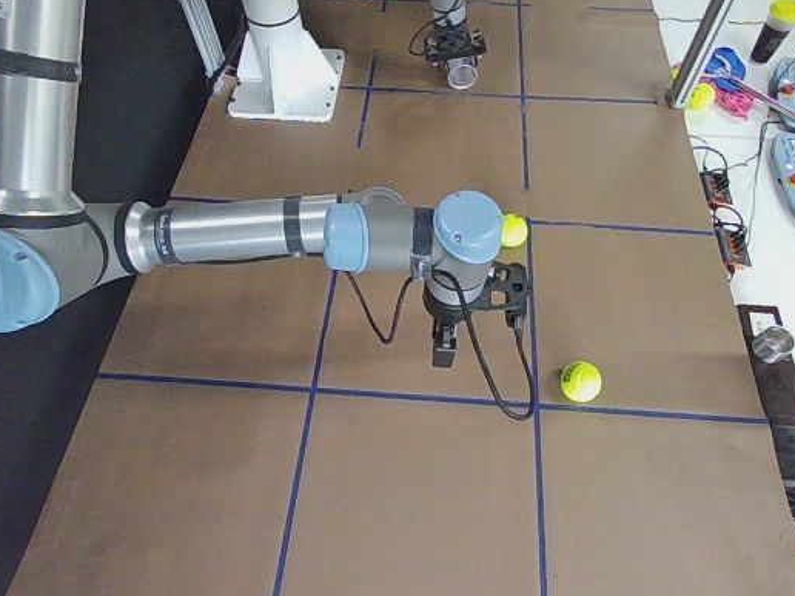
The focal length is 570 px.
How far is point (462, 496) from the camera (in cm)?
92.2
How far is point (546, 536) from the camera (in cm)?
88.7
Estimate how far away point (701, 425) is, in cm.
98.4
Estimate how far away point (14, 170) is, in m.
0.565
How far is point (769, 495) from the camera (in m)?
0.923
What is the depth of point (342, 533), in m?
0.892
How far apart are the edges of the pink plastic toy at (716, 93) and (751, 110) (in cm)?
10.4
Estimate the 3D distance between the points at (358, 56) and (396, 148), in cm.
36.8
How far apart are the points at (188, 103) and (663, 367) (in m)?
1.328
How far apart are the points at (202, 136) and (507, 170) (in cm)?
73.8
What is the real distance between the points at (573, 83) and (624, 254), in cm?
53.3
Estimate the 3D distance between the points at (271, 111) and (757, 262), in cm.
119.9
